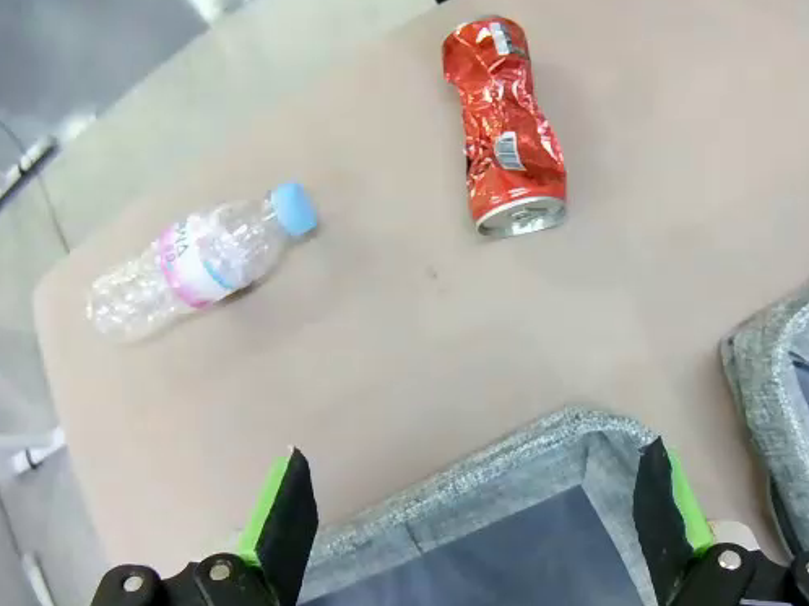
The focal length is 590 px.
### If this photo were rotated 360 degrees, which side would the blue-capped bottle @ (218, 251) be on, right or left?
Left.

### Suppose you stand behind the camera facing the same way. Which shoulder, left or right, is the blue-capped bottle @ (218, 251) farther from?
Right.

